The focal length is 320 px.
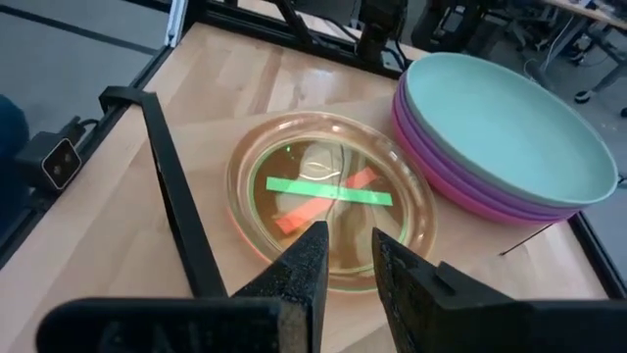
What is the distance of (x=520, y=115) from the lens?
0.328m

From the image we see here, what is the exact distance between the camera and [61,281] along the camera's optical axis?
28.6cm

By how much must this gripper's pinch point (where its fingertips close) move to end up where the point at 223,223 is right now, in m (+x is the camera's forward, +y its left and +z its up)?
(0.096, 0.069, -0.011)

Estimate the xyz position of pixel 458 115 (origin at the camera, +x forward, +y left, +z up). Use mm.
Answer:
(304, -137, 60)

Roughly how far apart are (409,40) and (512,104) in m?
2.910

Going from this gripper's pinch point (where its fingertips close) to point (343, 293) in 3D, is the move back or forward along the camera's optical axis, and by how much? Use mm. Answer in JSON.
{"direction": "forward", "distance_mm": 85}

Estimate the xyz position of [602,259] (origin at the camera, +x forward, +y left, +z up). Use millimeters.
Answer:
(466, -426, -120)

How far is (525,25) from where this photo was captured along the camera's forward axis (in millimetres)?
3468

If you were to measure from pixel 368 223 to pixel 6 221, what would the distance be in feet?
1.166

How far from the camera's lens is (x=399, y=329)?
8.0 cm

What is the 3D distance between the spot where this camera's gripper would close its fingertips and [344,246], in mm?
108

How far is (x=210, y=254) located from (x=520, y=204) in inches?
8.44

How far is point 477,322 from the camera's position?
0.155 feet

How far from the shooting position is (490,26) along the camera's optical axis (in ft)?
8.466

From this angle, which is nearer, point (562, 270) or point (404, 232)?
point (404, 232)

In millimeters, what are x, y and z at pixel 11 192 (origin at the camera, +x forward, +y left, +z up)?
(322, 311, -15)

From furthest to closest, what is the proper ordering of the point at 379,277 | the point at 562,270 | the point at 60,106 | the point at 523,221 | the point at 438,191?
the point at 60,106 > the point at 562,270 > the point at 438,191 > the point at 523,221 > the point at 379,277

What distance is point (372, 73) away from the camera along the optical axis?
0.680 meters

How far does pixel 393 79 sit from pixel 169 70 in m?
0.440

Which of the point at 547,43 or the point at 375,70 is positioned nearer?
the point at 375,70

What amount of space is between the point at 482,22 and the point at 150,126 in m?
3.039

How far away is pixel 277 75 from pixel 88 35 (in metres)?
1.959

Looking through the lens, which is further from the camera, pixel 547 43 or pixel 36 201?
pixel 547 43

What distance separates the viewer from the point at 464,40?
2.666 metres

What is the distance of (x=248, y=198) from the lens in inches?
8.48

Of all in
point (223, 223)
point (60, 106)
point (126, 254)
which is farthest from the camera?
point (60, 106)

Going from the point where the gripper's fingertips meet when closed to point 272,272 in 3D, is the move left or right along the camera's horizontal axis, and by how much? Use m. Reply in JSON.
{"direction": "left", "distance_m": 0.020}
